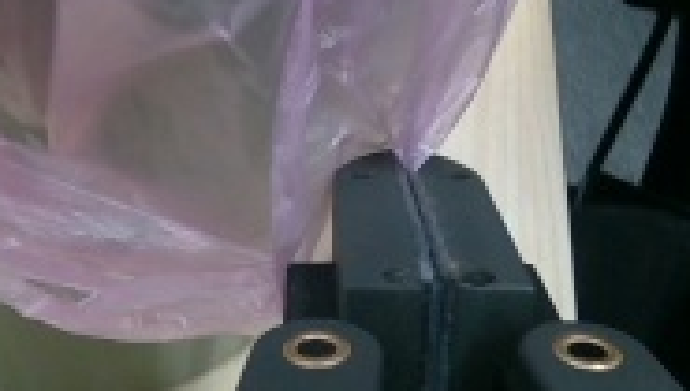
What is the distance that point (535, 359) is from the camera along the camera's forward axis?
0.233 ft

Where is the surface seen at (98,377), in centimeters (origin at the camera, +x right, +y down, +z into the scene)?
(-6.7, 4.9, 21.9)

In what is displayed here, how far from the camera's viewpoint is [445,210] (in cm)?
10.0

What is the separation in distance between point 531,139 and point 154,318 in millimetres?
203

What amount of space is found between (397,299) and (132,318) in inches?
3.50

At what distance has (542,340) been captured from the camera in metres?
0.07

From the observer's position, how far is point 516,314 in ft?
0.27

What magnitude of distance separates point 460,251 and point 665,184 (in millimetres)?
567

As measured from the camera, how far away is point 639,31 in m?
1.44

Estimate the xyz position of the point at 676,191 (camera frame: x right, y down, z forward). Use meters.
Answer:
(0.247, -0.003, 0.607)

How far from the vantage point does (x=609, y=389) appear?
0.07 m

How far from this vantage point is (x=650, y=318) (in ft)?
1.33

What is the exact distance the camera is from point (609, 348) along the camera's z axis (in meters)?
0.07

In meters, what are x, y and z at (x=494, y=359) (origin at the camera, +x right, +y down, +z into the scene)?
(0.015, 0.016, 0.082)

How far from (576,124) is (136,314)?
1212 millimetres

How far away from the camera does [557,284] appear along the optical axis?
0.28 metres

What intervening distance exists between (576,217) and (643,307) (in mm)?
66
